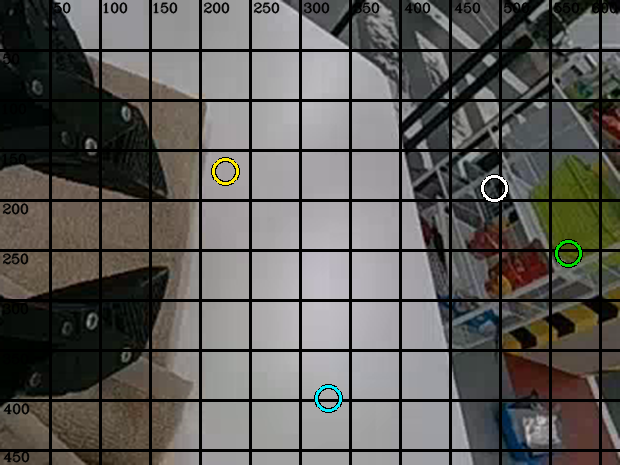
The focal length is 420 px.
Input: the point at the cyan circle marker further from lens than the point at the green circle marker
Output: No
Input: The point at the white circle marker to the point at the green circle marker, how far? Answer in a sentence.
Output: I'd say 126.8cm.
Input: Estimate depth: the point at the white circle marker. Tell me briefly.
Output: Approximately 251.4cm.
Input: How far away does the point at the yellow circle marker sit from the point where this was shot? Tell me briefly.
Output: Roughly 44.4cm from the viewpoint.
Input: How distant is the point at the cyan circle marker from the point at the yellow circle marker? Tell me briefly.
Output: 24.7cm
